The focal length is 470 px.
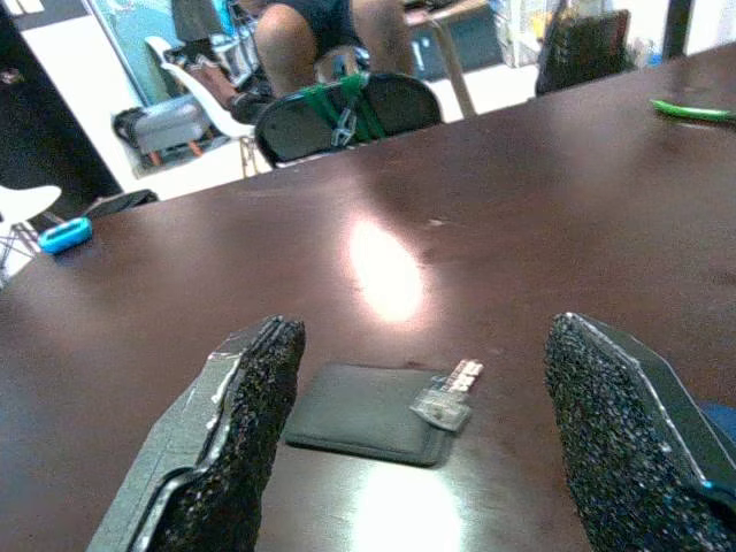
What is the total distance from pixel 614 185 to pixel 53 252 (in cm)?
71.8

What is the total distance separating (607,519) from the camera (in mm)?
78

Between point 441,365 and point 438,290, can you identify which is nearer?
point 441,365

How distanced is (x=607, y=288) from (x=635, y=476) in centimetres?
27.7

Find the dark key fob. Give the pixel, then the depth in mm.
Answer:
[366, 409], 286 mm

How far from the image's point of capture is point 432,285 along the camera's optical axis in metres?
0.37

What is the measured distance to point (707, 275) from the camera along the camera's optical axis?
0.30 m

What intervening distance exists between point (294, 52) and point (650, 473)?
115.1cm

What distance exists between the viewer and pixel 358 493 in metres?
0.25

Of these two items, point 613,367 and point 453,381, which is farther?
point 453,381

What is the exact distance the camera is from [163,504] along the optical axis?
0.06 m

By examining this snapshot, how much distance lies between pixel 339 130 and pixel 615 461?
95.5 centimetres

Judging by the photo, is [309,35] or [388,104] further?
[309,35]

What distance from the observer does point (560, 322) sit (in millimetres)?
106

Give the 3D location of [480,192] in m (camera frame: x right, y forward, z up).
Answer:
(0.109, 0.474, 0.085)

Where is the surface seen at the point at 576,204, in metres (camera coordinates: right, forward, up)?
(0.180, 0.412, 0.064)

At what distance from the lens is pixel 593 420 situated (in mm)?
86

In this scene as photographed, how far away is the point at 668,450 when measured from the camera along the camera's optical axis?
0.07m
